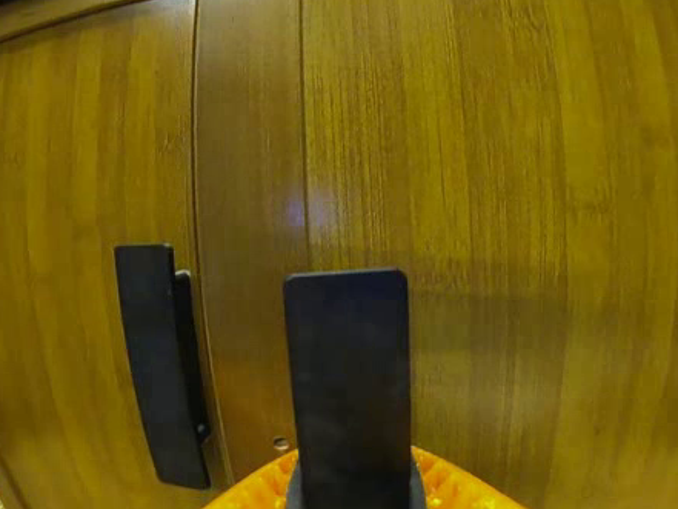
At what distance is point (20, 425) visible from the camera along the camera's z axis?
0.297 meters

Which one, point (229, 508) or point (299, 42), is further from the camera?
point (299, 42)

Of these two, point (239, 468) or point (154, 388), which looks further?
point (154, 388)

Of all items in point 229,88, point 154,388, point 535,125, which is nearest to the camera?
point 229,88

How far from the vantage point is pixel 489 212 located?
16.8 centimetres

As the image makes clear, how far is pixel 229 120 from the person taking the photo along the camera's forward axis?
14.7 centimetres

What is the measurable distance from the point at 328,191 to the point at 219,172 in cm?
3.6

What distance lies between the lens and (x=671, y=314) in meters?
0.189

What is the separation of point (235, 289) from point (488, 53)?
0.427 feet

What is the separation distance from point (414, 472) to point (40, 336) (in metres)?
0.262

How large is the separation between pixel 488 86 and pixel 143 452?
0.303m

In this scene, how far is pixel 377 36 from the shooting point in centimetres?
15.4

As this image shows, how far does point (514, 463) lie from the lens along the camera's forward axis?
18.5cm

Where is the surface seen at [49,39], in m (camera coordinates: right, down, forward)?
(-0.189, -0.153, 0.249)

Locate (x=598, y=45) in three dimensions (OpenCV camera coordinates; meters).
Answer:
(0.107, -0.096, 0.164)

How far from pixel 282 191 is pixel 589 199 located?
0.386 ft

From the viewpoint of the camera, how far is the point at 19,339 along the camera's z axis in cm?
28.0

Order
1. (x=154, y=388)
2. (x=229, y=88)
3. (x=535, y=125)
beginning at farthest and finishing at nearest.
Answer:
(x=154, y=388)
(x=535, y=125)
(x=229, y=88)

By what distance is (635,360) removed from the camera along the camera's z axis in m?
0.188

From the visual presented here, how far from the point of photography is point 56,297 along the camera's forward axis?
26.8 centimetres

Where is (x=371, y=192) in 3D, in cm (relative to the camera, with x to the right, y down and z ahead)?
(1.1, -2.3, 16.2)

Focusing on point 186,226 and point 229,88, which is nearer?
point 229,88

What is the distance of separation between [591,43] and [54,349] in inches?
13.75
